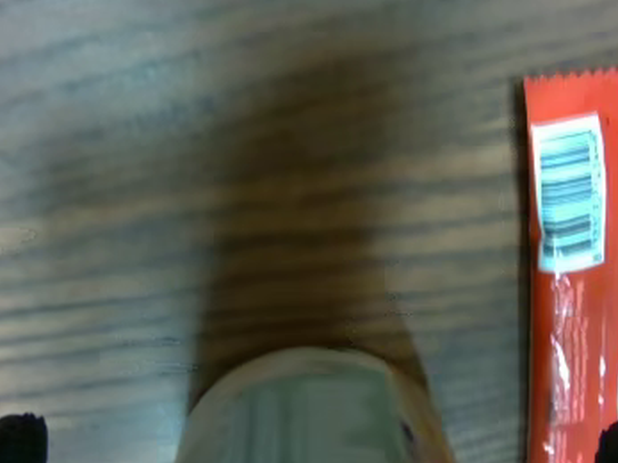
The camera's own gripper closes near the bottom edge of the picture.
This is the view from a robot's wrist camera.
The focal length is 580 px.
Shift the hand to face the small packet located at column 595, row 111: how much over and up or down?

Right by 0.056 m; up by 0.045 m

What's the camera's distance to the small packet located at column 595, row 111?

0.119 m

